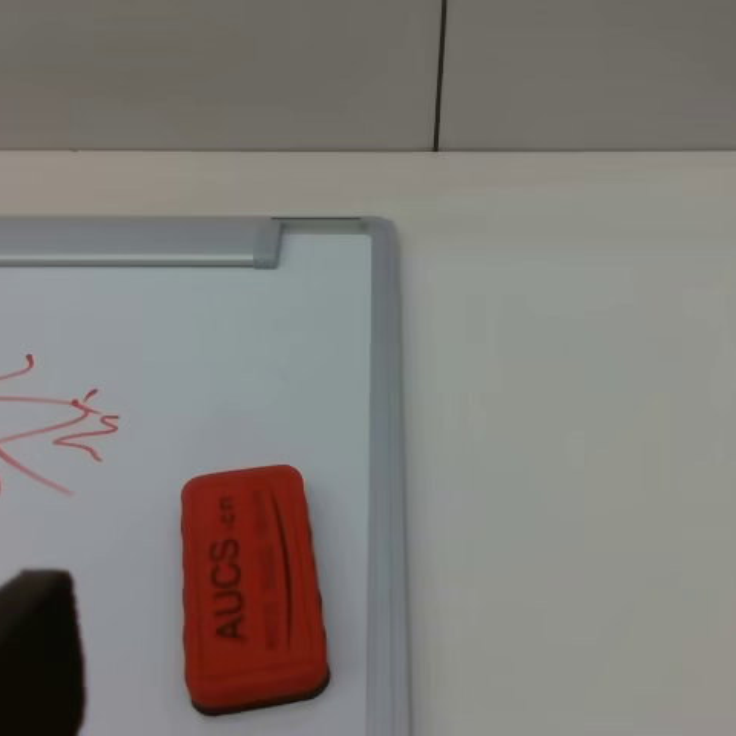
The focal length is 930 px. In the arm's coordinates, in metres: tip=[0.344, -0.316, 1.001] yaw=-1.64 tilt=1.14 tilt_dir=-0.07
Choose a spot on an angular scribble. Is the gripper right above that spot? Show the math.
Angular scribble: pixel (22, 431)
Spot straight below the gripper: below the picture
Offset right in the picture ~ -0.174 m
Offset up in the picture ~ 0.236 m
Picture right, in the arm's axes = (cos(yaw), sin(yaw)) = (cos(-1.64), sin(-1.64)) = (-0.069, -0.998)
Picture up, in the arm's axes = (-sin(yaw), cos(yaw)) = (0.998, -0.069)
Move = offset right * picture right + offset up * picture up = -0.174 * (-0.069, -0.998) + 0.236 * (0.998, -0.069) = (0.248, 0.157) m
Goal = tip + move = (0.344, -0.316) + (0.248, 0.157) = (0.592, -0.159) m
Distance to move = sqrt(0.248**2 + 0.157**2) = 0.294 m
Lined up (within 0.02 m)? 0.294 >= 0.02, so no
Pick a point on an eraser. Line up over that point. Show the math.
Eraser: pixel (247, 586)
Spot straight below the gripper: below the picture
Offset right in the picture ~ -0.053 m
Offset up in the picture ~ 0.134 m
Picture right, in the arm's axes = (cos(yaw), sin(yaw)) = (cos(-1.64), sin(-1.64)) = (-0.069, -0.998)
Picture up, in the arm's axes = (-sin(yaw), cos(yaw)) = (0.998, -0.069)
Move = offset right * picture right + offset up * picture up = -0.053 * (-0.069, -0.998) + 0.134 * (0.998, -0.069) = (0.137, 0.044) m
Goal = tip + move = (0.344, -0.316) + (0.137, 0.044) = (0.481, -0.272) m
Distance to move = sqrt(0.137**2 + 0.044**2) = 0.144 m
Already lined up (within 0.02 m)? 0.144 >= 0.02, so no
